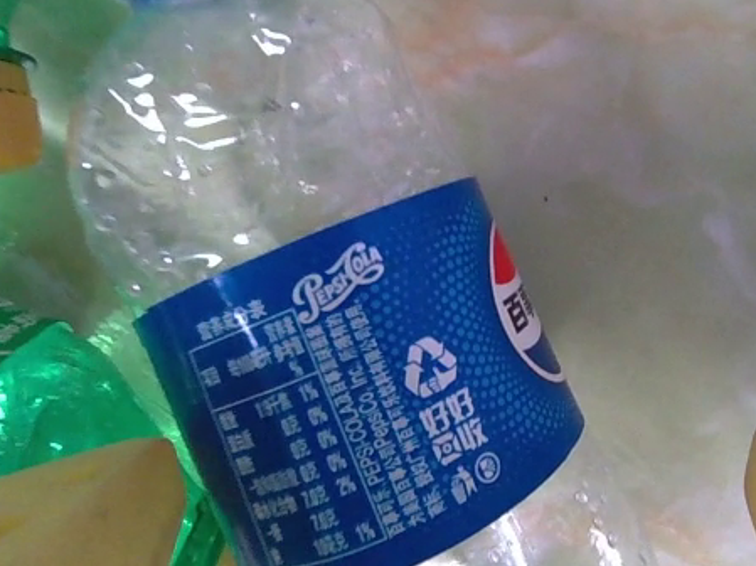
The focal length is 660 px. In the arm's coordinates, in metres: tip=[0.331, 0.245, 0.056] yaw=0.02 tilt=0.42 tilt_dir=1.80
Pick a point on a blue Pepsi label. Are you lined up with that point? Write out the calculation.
Blue Pepsi label: pixel (362, 378)
Going straight down, the gripper lands at: (463, 463)
Offset right in the picture ≈ -0.011 m
Offset up in the picture ≈ 0.017 m
Picture right, in the arm's axes = (cos(yaw), sin(yaw)) = (cos(0.02), sin(0.02)) = (1.000, 0.020)
Picture up, in the arm's axes = (-sin(yaw), cos(yaw)) = (-0.020, 1.000)
Move = offset right × picture right + offset up × picture up = -0.011 × (1.000, 0.020) + 0.017 × (-0.020, 1.000) = (-0.011, 0.017) m
New position = tip + move = (0.331, 0.245) + (-0.011, 0.017) = (0.320, 0.262) m
Distance to move = √((-0.011)² + 0.017²) = 0.02025 m
Lined up (within 0.02 m)? 0.02025 ≥ 0.02, so no
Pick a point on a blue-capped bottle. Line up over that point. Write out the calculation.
Blue-capped bottle: pixel (295, 234)
Going straight down, the gripper lands at: (463, 463)
Offset right in the picture ≈ -0.019 m
Offset up in the picture ≈ 0.033 m
Picture right, in the arm's axes = (cos(yaw), sin(yaw)) = (cos(0.02), sin(0.02)) = (1.000, 0.020)
Picture up, in the arm's axes = (-sin(yaw), cos(yaw)) = (-0.020, 1.000)
Move = offset right × picture right + offset up × picture up = -0.019 × (1.000, 0.020) + 0.033 × (-0.020, 1.000) = (-0.020, 0.033) m
New position = tip + move = (0.331, 0.245) + (-0.020, 0.033) = (0.311, 0.278) m
Distance to move = √((-0.020)² + 0.033²) = 0.039 m
Lined up to begin with (within 0.02 m)? 0.039 ≥ 0.02, so no
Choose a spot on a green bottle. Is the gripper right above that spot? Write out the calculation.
Green bottle: pixel (10, 395)
Going straight down, the gripper lands at: (463, 463)
Offset right in the picture ≈ -0.073 m
Offset up in the picture ≈ 0.008 m
Picture right, in the arm's axes = (cos(yaw), sin(yaw)) = (cos(0.02), sin(0.02)) = (1.000, 0.020)
Picture up, in the arm's axes = (-sin(yaw), cos(yaw)) = (-0.020, 1.000)
Move = offset right × picture right + offset up × picture up = -0.073 × (1.000, 0.020) + 0.008 × (-0.020, 1.000) = (-0.073, 0.007) m
New position = tip + move = (0.331, 0.245) + (-0.073, 0.007) = (0.258, 0.252) m
Distance to move = √((-0.073)² + 0.007²) = 0.073 m
Lined up (within 0.02 m)? 0.073 ≥ 0.02, so no
